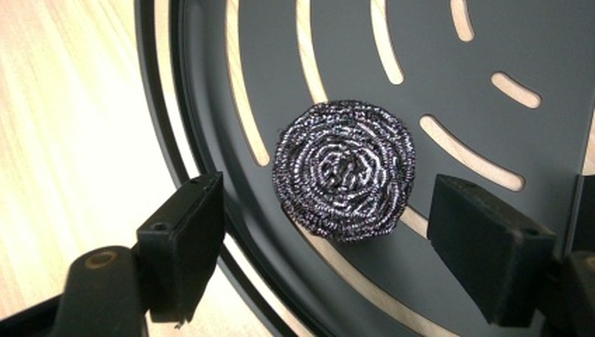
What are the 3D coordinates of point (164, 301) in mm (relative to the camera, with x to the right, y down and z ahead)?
(-29, 30, 68)

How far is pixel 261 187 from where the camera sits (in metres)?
0.160

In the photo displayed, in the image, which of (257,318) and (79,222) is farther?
(79,222)

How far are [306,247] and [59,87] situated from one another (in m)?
0.174

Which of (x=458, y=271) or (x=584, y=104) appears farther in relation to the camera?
(x=584, y=104)

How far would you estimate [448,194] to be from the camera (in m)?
0.089

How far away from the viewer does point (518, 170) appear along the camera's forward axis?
145mm

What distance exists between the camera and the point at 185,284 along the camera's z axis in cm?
7.1

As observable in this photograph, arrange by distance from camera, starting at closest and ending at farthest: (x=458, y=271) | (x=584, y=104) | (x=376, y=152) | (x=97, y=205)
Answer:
(x=458, y=271)
(x=376, y=152)
(x=584, y=104)
(x=97, y=205)

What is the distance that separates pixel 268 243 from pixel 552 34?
174mm

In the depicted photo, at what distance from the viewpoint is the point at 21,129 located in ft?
0.599

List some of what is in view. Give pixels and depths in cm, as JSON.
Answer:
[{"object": "steel scourer", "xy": [343, 180], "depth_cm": 11.6}, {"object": "dark slotted tray", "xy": [491, 42], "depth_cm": 15.2}]

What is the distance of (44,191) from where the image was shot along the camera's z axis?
17.7 cm

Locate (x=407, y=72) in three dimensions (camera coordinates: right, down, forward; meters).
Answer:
(0.057, -0.049, 0.156)

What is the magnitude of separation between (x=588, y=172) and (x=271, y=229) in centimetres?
15.4

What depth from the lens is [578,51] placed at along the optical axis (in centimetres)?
14.6

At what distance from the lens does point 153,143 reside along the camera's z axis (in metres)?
0.171
